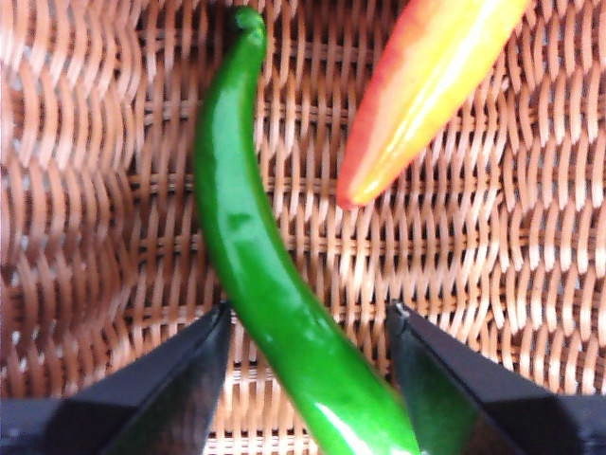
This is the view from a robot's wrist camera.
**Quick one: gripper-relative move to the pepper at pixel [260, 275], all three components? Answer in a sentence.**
Reaching the pepper at pixel [260, 275] means the fingers travel 1.3 cm to the left, 1.8 cm up and 0.9 cm back.

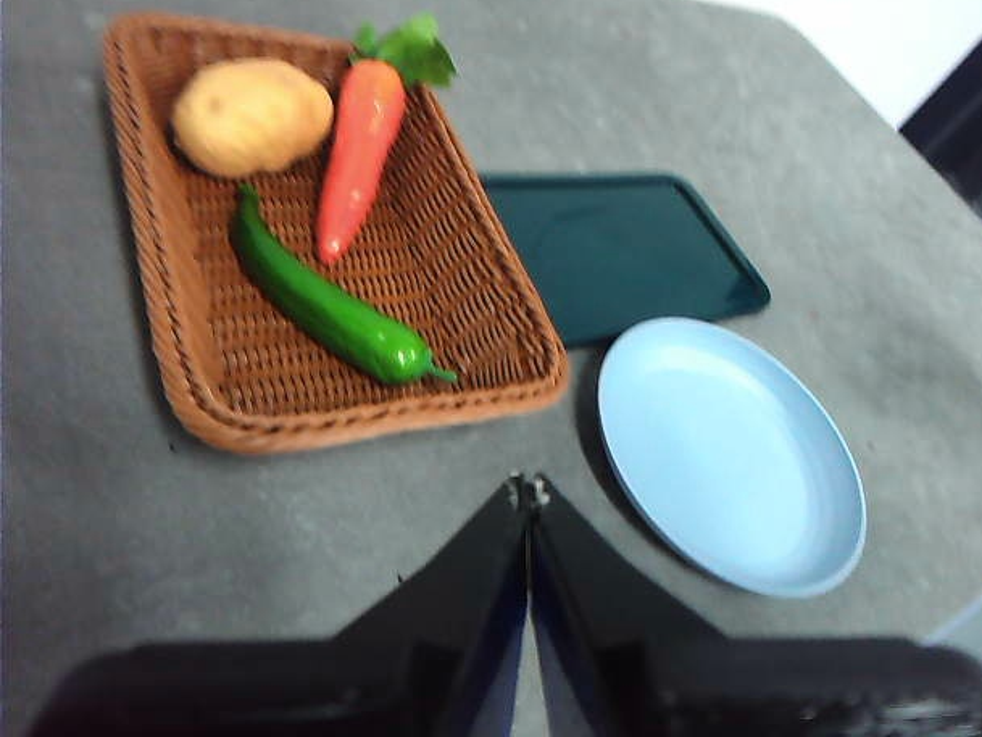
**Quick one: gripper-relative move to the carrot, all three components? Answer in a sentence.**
Reaching the carrot means the fingers travel 10.2 cm to the left, 3.0 cm up and 33.8 cm forward.

